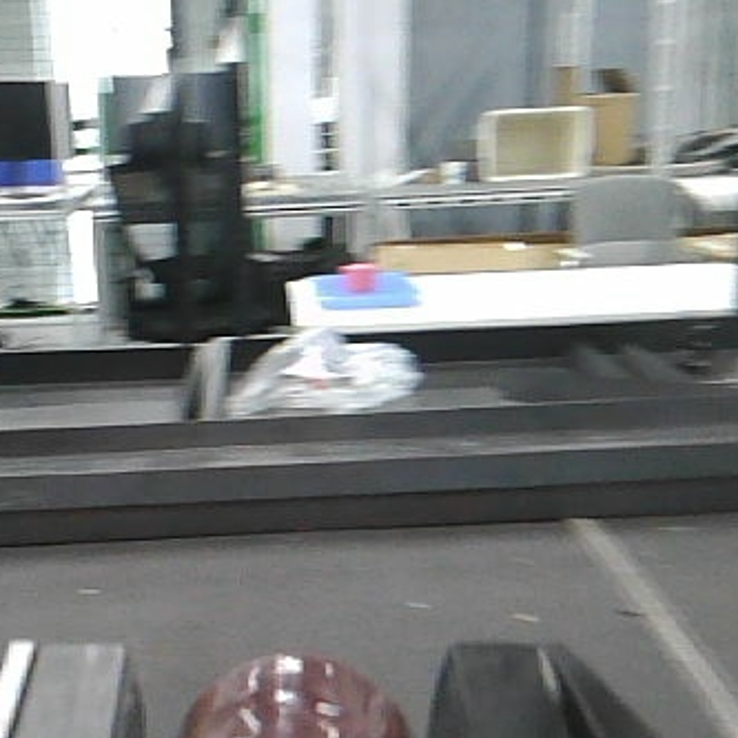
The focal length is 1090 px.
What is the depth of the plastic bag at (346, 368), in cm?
172.9
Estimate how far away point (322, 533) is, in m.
1.063
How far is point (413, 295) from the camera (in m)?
2.260
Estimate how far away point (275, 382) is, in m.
1.717
